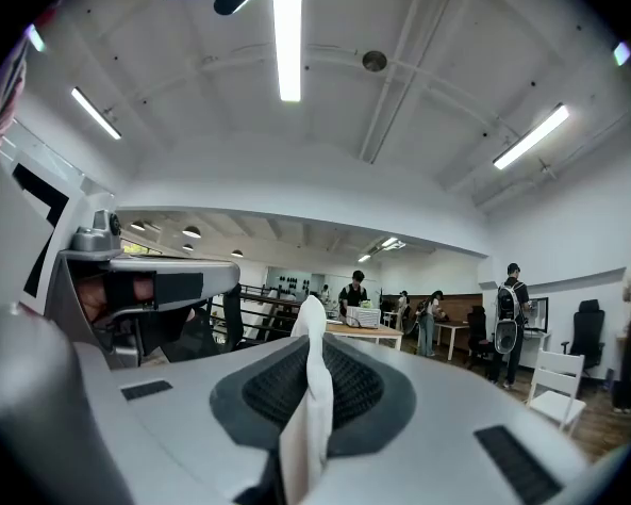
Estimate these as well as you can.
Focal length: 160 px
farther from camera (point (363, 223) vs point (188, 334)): point (363, 223)
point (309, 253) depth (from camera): 5.60 meters
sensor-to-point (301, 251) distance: 5.61 meters
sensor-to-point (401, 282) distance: 5.13 meters
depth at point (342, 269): 5.47 meters
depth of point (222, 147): 2.33 meters
